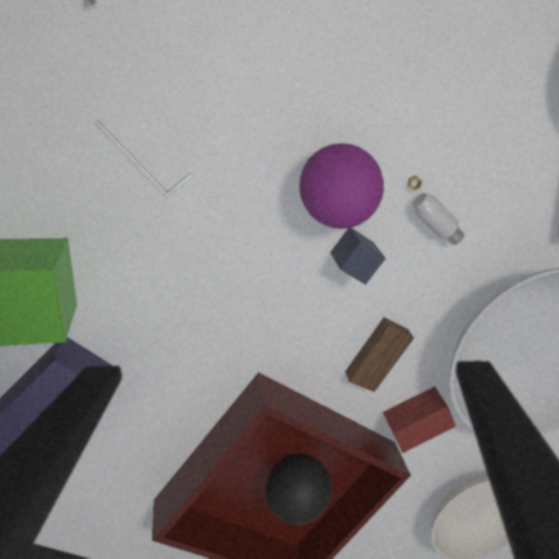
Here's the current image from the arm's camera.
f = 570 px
the block at (27, 400) sideways distance from gripper: left: 0.199 m
end effector to the spot at pixel (169, 402) axial: 0.271 m
the block at (357, 256) ahead of fingertips along the gripper's pointing direction: 0.273 m
sideways move to the nut at (416, 187): right: 0.069 m
the ball at (341, 186) left-right relation to gripper: right
